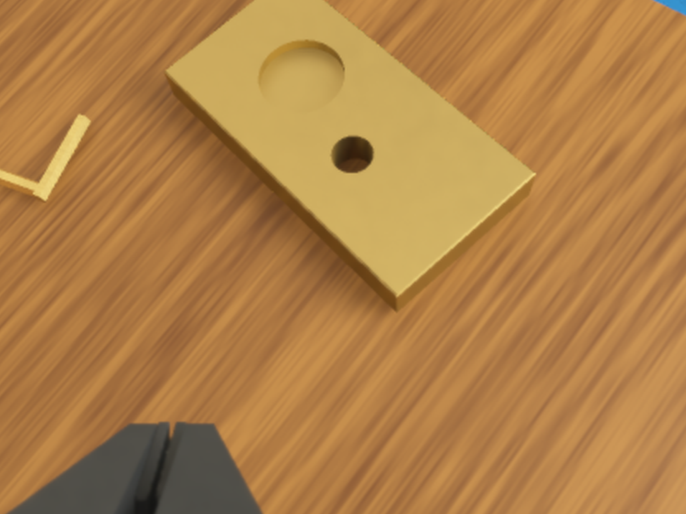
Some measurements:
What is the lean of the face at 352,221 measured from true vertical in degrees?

90°

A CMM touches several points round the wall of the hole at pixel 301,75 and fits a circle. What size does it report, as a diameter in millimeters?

24 millimeters

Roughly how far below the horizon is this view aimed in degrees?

67°

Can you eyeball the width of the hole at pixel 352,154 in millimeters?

11 millimeters

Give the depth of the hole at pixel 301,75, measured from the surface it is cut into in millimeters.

3 millimeters

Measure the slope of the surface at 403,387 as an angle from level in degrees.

0°

